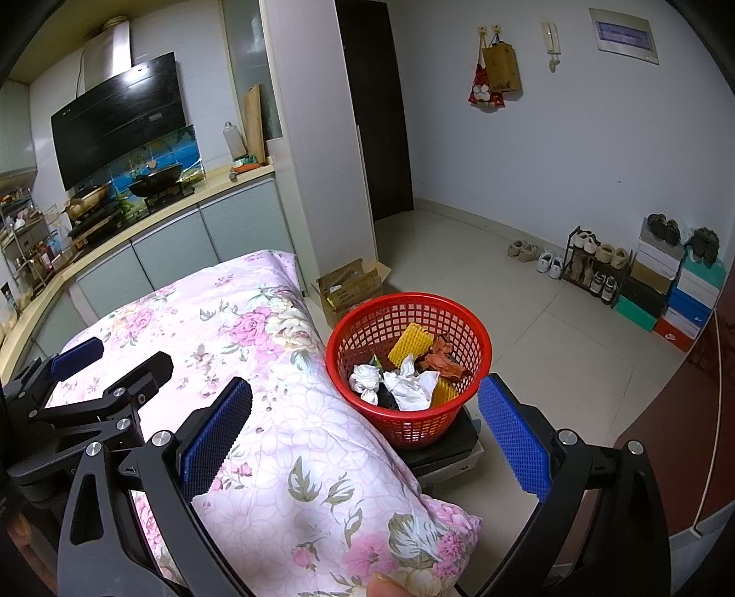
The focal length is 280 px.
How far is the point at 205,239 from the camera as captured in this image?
1137 mm

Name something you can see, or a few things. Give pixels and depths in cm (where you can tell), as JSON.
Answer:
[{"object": "floral-covered table", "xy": [257, 349], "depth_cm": 34.6}, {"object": "red mesh basket", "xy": [363, 335]}, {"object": "orange-brown wrapper", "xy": [443, 358], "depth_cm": 36.2}, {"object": "shoe rack", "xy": [597, 267], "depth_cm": 118.2}, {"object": "cardboard box", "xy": [349, 287], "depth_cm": 122.4}]

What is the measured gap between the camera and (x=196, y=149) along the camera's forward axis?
1310mm

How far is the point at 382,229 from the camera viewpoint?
87.85 inches

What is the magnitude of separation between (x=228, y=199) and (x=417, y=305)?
3.590 ft

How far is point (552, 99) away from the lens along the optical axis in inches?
41.28

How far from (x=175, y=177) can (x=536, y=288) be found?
2047 mm

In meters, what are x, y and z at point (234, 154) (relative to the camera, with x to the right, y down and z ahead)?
(-0.782, -0.883, 1.409)

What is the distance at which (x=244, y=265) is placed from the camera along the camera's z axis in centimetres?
55.7

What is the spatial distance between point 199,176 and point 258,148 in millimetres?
585

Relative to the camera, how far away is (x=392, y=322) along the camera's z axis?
441 millimetres

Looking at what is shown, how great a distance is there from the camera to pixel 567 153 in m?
1.180

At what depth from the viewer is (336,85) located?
0.883m

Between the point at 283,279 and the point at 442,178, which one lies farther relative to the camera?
the point at 442,178

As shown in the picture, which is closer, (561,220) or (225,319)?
(225,319)

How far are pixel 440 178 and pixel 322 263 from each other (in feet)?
4.968

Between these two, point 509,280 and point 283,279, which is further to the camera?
point 509,280

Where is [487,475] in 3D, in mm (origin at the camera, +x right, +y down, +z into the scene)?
(390, 555, 716)
